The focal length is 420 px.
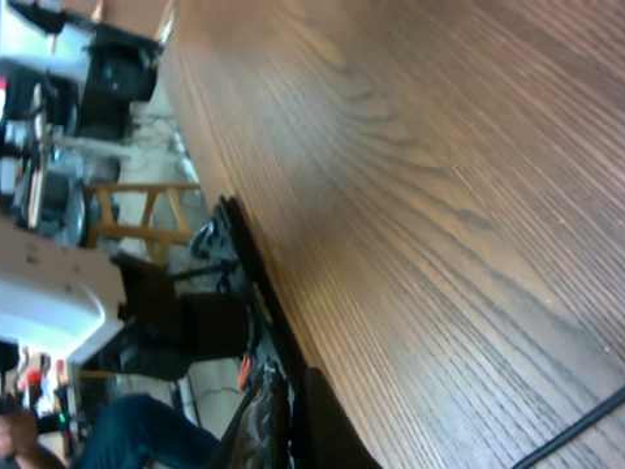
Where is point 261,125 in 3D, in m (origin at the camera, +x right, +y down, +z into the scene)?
(-0.056, -0.118, 0.455)

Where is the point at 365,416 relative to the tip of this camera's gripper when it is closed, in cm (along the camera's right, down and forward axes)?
(4.2, 10.1, 22.0)

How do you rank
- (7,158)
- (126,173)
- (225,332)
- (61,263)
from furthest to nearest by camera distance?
1. (126,173)
2. (7,158)
3. (225,332)
4. (61,263)

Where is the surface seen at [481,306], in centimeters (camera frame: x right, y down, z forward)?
(9.8, 4.2, 24.9)

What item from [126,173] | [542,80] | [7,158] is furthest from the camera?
[126,173]

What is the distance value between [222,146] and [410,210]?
31.3 centimetres

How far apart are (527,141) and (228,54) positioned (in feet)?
1.348

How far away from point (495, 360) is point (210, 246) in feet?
1.073

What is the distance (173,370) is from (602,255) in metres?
0.298

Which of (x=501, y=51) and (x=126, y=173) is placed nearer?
(x=501, y=51)

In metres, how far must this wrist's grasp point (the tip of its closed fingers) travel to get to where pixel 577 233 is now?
0.181

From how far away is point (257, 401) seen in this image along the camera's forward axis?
7.2 centimetres

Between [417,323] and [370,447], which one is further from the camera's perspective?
[370,447]

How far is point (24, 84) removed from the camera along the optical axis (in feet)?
9.022

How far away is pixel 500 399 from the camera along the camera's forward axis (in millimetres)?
237

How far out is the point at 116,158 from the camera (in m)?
3.199

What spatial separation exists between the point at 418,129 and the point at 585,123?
10.3 cm

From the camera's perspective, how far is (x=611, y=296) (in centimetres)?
19.9

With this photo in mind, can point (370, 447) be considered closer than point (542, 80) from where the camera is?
No

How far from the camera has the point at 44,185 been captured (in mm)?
2326

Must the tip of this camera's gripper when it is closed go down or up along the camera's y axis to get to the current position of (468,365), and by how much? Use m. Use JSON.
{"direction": "down", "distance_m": 0.044}

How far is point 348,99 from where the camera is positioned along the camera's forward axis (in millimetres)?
348

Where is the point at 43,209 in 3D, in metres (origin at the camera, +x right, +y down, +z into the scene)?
(-1.524, -0.144, 2.338)

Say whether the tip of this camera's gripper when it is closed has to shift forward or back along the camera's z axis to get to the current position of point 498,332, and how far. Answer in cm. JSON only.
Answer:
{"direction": "forward", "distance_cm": 14.5}

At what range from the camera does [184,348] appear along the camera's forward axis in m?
0.335

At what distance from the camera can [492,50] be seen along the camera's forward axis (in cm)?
25.0

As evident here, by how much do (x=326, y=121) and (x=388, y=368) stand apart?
0.684ft
